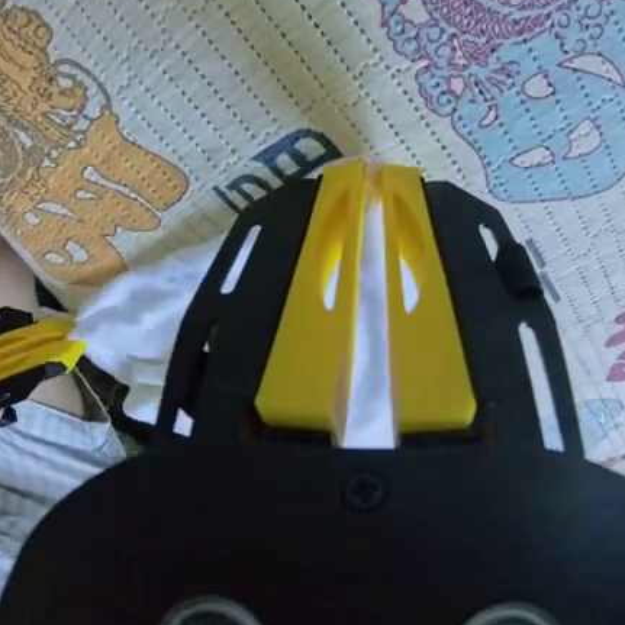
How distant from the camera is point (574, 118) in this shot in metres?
0.16

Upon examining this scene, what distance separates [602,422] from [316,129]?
1.504ft

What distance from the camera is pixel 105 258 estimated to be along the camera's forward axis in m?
0.30

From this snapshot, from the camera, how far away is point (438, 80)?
0.16 m

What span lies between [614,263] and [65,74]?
0.37 m

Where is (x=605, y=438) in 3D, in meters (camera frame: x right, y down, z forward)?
(0.359, 0.190, 0.442)

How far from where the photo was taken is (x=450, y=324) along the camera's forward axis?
2.94 inches

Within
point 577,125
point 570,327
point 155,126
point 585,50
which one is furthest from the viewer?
point 570,327

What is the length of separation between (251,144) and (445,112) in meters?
0.10

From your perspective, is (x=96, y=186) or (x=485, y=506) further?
(x=96, y=186)

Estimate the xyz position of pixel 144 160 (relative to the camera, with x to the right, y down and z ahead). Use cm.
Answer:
(-10.4, -8.5, 22.5)

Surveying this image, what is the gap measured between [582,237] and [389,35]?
0.577 ft

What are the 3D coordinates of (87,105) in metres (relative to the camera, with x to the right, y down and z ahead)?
(-0.138, -0.110, 0.201)

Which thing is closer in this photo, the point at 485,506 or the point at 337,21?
the point at 485,506

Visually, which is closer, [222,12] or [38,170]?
[222,12]

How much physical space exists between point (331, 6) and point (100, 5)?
0.12m

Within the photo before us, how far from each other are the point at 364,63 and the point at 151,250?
0.20m

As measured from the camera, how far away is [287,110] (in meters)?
0.19

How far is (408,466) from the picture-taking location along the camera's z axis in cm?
5.6

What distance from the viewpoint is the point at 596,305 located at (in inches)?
10.34

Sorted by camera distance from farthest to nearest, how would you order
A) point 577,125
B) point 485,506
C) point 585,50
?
1. point 577,125
2. point 585,50
3. point 485,506

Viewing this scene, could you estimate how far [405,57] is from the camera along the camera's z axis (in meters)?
0.16

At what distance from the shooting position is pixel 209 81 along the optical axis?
181 millimetres
